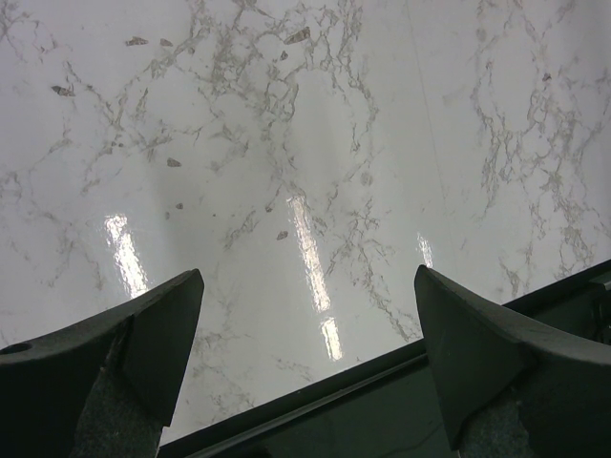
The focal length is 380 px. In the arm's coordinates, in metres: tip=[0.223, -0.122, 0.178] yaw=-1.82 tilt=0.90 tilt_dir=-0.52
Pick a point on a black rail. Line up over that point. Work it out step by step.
Black rail: at (315, 401)
Going straight down, the gripper lands at: (246, 248)
Error right in the picture: about 0.064 m
Error up in the picture: about -0.145 m
Picture right, in the arm's axes = (cos(yaw), sin(yaw)) = (cos(-1.82), sin(-1.82)) = (-0.247, -0.969)
Picture up, in the arm's axes = (-sin(yaw), cos(yaw)) = (0.969, -0.247)
Move = error right * picture right + error up * picture up = 0.064 * (-0.247, -0.969) + (-0.145) * (0.969, -0.247) = (-0.156, -0.026) m
New position = tip + move = (0.223, -0.122) + (-0.156, -0.026) = (0.067, -0.148) m
Length of the move = sqrt((-0.156)^2 + (-0.026)^2) = 0.158 m
Lined up already (within 0.02 m)? 0.158 >= 0.02, so no
